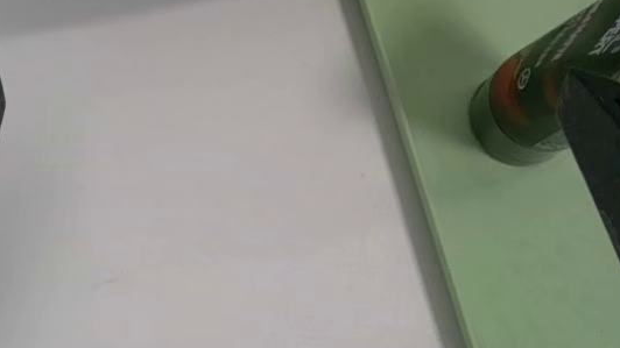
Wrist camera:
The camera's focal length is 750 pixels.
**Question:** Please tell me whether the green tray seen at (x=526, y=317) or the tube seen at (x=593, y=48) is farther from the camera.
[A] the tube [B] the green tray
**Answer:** B

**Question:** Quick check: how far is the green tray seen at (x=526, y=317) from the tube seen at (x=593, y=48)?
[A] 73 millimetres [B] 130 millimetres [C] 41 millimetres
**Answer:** B

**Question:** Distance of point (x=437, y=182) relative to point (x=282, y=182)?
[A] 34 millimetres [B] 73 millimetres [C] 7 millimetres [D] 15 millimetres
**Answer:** B

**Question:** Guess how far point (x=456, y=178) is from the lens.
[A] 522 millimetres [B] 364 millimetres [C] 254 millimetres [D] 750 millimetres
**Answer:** B

